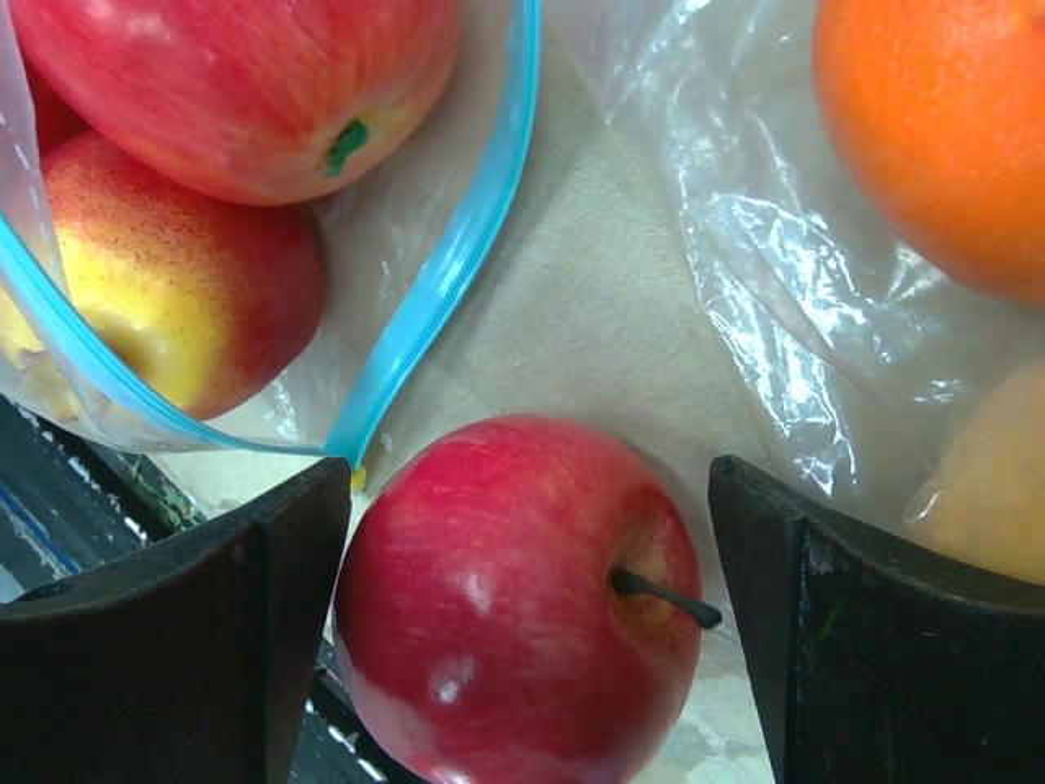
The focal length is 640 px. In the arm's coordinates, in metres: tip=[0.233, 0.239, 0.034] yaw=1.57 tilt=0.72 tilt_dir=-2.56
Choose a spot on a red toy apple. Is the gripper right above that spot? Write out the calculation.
Red toy apple: at (515, 655)
Where the gripper would land: (528, 468)
Gap right in the image ≈ 0.021 m (measured parallel to the ground, though from here the point appears left of the landing spot)
Gap up in the image ≈ -0.010 m
Image right, in the arm's axes = (cos(yaw), sin(yaw)) = (cos(1.57), sin(1.57)) = (0.001, 1.000)
Image up, in the arm's axes = (-sin(yaw), cos(yaw)) = (-1.000, 0.001)
Move = gap right × image right + gap up × image up = 0.021 × (0.001, 1.000) + (-0.010) × (-1.000, 0.001) = (0.010, 0.021) m
Target = tip + move = (0.233, 0.239) + (0.010, 0.021) = (0.243, 0.260) m
Length of the move = √(0.010² + 0.021²) = 0.023 m
Lined up (within 0.02 m)? 0.023 ≥ 0.02, so no
